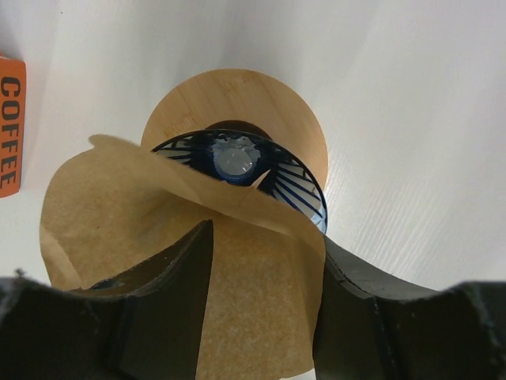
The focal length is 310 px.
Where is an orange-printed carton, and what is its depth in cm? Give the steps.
Pixel: (13, 70)
Endpoints: (13, 59), (13, 193)
Size in pixels = 193 - 59 = 134 px
Physical size ≈ 12.3 cm
Distance from the camera = focal length · physical size / size in pixels = 310 · 12.3 / 134 = 28.5 cm
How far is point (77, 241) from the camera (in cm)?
13.4
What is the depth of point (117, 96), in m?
0.29
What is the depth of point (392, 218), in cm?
32.5
